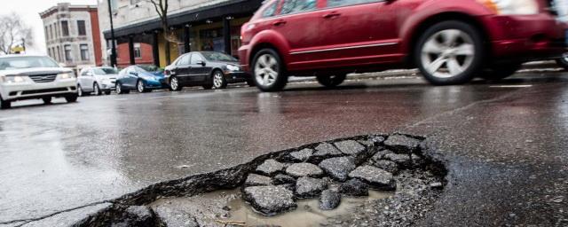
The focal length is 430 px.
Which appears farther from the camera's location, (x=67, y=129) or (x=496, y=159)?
(x=67, y=129)

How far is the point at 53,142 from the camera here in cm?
388

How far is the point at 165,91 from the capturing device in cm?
1538

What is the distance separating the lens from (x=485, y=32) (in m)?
5.11

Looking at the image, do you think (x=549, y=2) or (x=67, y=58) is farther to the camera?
(x=67, y=58)

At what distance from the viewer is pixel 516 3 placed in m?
4.95

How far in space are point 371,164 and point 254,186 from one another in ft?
2.36

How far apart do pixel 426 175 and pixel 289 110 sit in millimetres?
2685

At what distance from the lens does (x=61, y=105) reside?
1015 cm

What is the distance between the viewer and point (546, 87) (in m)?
4.98

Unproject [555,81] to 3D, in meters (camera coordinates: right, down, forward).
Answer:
(3.58, -0.43, 5.64)

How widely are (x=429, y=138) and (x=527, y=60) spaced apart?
129 inches

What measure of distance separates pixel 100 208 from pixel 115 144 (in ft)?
5.68

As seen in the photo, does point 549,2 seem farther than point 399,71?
No

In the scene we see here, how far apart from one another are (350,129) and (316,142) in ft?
1.57

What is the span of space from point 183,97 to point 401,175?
717 cm

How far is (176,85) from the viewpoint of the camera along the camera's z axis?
15281 mm

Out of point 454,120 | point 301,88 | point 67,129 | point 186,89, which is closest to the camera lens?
point 454,120

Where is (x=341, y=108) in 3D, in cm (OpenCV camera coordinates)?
(61, -5, 458)

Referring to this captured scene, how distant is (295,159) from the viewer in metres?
2.62

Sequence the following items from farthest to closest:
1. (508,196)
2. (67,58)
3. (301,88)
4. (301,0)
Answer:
(67,58), (301,88), (301,0), (508,196)

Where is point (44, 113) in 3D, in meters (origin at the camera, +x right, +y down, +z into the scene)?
(-4.30, -0.01, 7.67)

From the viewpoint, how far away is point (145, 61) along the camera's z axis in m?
34.7
